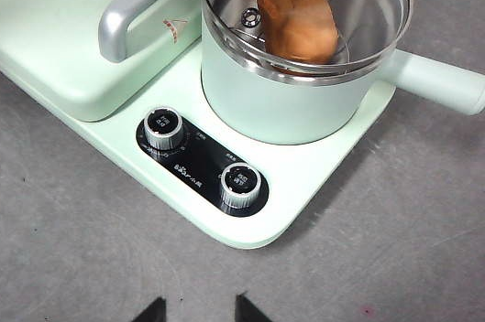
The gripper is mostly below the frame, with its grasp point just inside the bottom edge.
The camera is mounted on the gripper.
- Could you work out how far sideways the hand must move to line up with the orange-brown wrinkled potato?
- Right 76 millimetres.
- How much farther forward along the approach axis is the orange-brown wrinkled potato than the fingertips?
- 246 millimetres.
